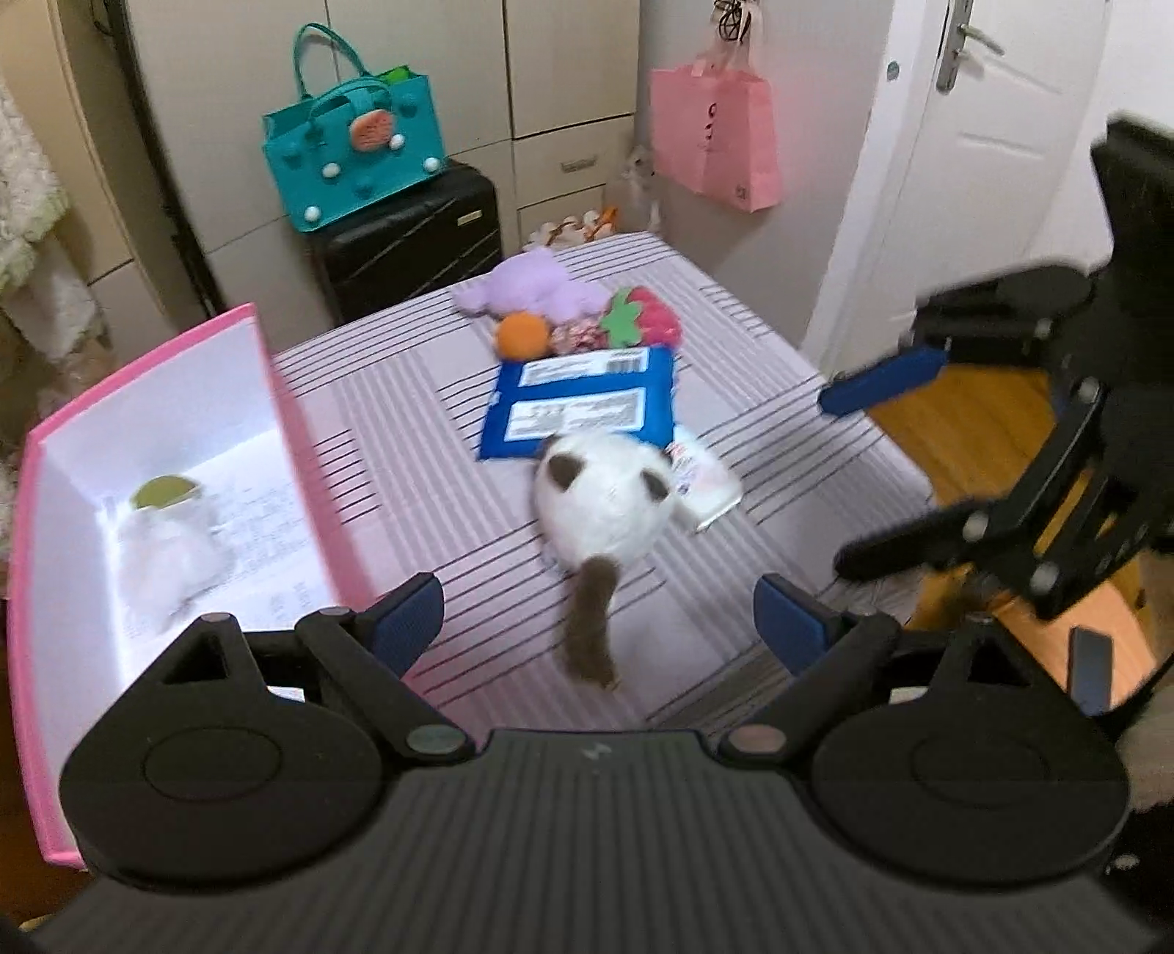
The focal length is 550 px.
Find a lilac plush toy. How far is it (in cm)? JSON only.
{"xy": [532, 279], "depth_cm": 42.7}
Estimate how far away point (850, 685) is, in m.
0.07
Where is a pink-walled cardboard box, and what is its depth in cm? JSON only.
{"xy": [205, 409], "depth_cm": 31.5}
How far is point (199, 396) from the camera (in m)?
0.31
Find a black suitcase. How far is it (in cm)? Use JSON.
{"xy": [430, 236], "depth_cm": 88.9}
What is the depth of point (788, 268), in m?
1.01
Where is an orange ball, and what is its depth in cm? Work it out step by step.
Pixel: (523, 332)
Endpoints: (496, 336), (549, 336)
Size in the image = 549 − 496 = 53 px
Actual size ≈ 3.9 cm
Distance = focal length × actual size ÷ size in the image = 550 × 3.9 ÷ 53 = 40.5 cm
